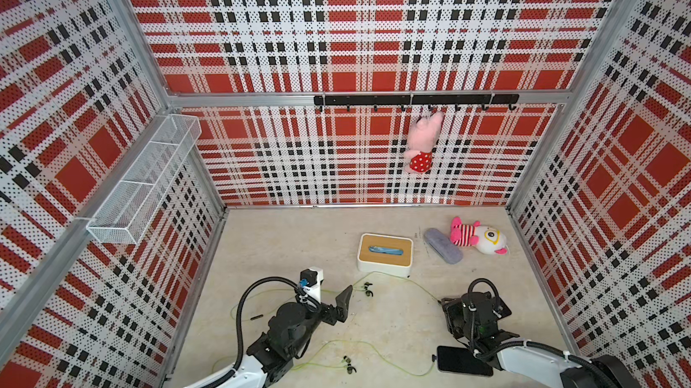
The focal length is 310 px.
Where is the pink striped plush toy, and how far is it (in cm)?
(488, 240), 102.8 cm
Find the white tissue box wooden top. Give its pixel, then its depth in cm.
(392, 255), 106.0 cm
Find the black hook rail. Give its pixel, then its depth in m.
(486, 99), 0.892 m
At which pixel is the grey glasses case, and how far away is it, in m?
(438, 241), 1.086 m
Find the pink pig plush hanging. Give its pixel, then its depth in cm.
(422, 135), 93.3 cm
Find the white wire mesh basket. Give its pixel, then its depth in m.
(120, 218), 0.694 m
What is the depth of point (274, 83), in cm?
89.3
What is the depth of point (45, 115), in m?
0.570
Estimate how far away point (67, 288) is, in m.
0.612
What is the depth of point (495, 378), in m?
0.827
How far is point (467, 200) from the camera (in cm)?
126.8
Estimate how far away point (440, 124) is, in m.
0.939
